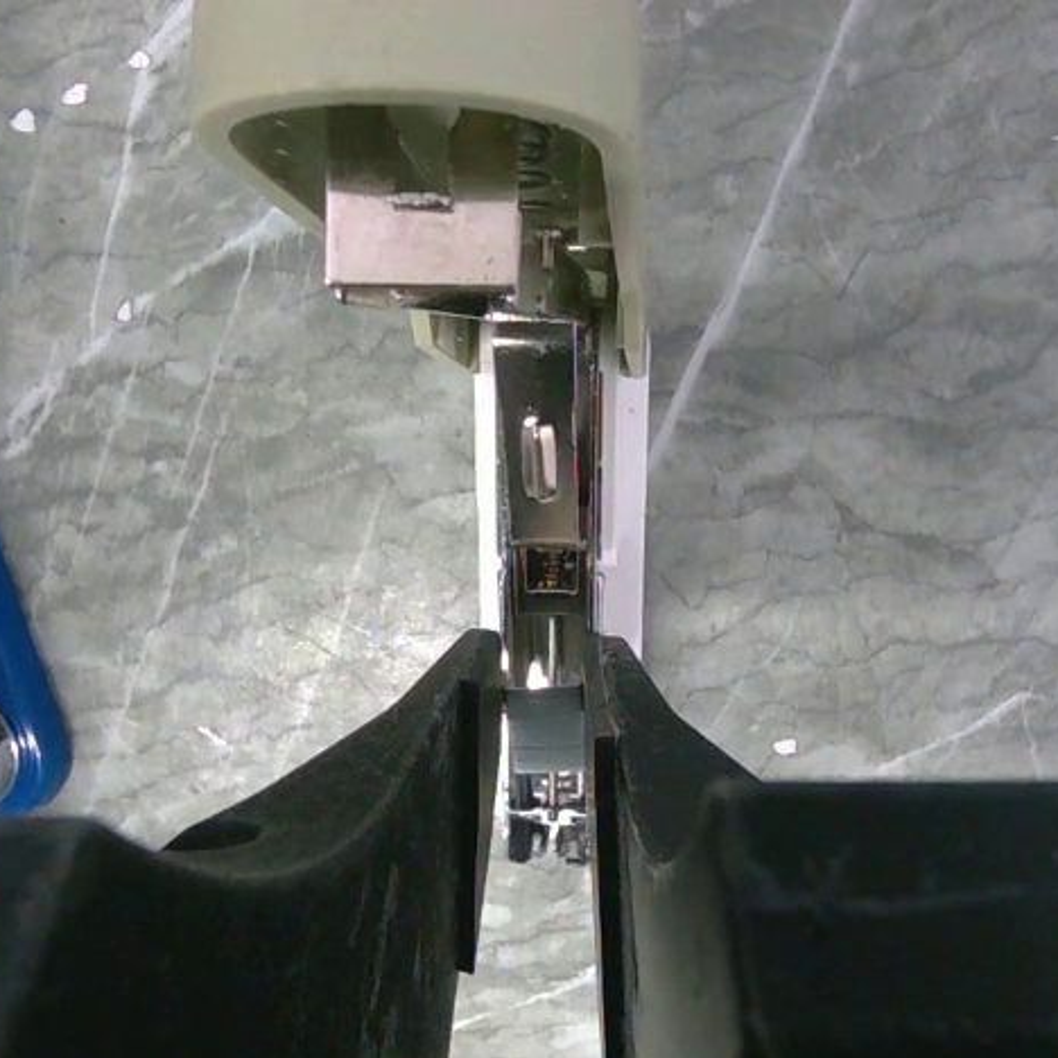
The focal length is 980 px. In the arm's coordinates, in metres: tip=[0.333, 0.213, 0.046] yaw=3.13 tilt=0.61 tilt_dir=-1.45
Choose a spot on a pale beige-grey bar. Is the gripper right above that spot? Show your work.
Pale beige-grey bar: pixel (421, 93)
Where the gripper would land: (542, 660)
Error right in the picture ≈ 0.004 m
Error up in the picture ≈ 0.067 m
Picture right, in the arm's axes = (cos(yaw), sin(yaw)) = (cos(3.13), sin(3.13)) = (-1.000, 0.012)
Picture up, in the arm's axes = (-sin(yaw), cos(yaw)) = (-0.012, -1.000)
Move = error right · picture right + error up · picture up = 0.004 · (-1.000, 0.012) + 0.067 · (-0.012, -1.000) = (-0.005, -0.067) m
Goal = tip + move = (0.333, 0.213) + (-0.005, -0.067) = (0.328, 0.146) m
Distance to move = √((-0.005)² + (-0.067)²) = 0.067 m
Lined up (within 0.02 m)? 0.067 ≥ 0.02, so no
